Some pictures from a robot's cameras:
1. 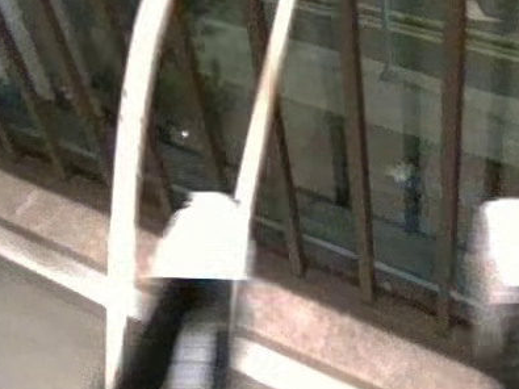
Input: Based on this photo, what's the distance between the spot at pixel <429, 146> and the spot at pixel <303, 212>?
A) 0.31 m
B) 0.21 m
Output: A)
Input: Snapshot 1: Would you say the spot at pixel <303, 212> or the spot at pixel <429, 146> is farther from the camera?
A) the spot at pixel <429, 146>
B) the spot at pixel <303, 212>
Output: B)
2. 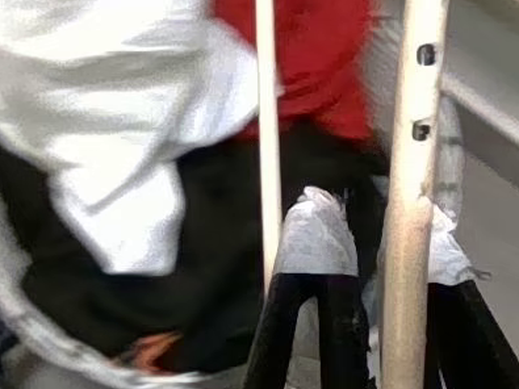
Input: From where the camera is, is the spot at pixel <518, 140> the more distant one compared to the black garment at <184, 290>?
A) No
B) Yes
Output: B)
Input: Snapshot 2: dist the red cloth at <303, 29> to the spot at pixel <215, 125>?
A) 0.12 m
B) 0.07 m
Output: A)
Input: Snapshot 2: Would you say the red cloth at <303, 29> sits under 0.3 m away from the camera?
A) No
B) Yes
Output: A)
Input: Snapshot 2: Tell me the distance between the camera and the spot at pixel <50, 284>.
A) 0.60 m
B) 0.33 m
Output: A)
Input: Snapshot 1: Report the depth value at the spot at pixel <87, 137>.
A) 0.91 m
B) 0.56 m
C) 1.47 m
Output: C)
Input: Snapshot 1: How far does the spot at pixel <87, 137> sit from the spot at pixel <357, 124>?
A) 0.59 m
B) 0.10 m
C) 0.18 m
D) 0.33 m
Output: A)
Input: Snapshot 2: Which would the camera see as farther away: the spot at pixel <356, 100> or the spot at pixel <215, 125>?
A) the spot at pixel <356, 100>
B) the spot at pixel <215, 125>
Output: A)
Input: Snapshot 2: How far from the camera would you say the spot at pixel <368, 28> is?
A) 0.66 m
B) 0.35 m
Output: A)
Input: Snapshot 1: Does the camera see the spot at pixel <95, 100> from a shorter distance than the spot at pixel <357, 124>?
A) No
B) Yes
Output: A)
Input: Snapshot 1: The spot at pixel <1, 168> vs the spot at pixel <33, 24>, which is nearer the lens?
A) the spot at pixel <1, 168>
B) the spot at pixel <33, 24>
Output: B)
